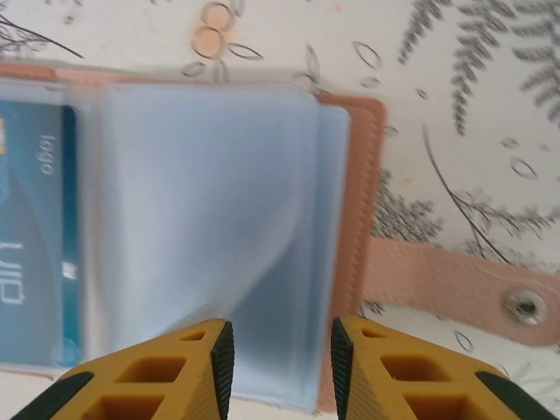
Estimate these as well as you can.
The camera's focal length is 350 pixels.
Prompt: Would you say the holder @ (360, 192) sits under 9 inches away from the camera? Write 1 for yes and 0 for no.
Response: 1

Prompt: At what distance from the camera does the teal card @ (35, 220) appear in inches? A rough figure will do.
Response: About 4 inches

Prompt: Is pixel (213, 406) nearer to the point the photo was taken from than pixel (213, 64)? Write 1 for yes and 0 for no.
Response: 1

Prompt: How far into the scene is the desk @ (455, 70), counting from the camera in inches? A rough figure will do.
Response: About 4 inches

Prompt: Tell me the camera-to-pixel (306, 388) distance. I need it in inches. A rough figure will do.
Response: About 5 inches

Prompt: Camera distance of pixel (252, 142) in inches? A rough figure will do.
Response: About 4 inches

